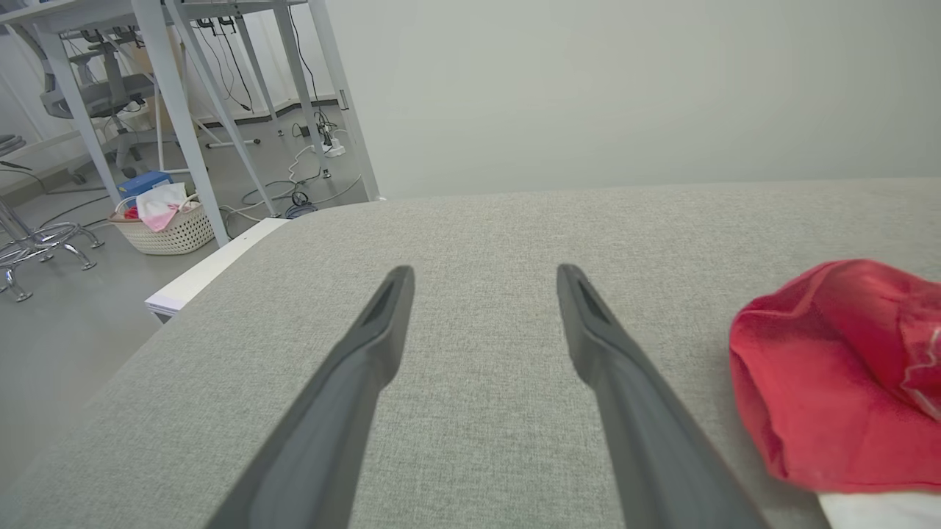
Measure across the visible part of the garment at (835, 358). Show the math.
True size: about 9.8 cm
Edge pixels: (835, 261), (835, 491)
Size in pixels = 491 - 261 = 230 px
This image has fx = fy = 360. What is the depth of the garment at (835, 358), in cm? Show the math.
Distance = focal length * true size / size in pixels = 360 * 9.8 / 230 = 15.3 cm
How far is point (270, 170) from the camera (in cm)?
184.7
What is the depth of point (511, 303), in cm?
26.5
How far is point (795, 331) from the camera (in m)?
0.18
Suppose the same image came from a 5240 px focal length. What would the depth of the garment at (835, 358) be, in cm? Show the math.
Distance = focal length * true size / size in pixels = 5240 * 9.8 / 230 = 223.3 cm
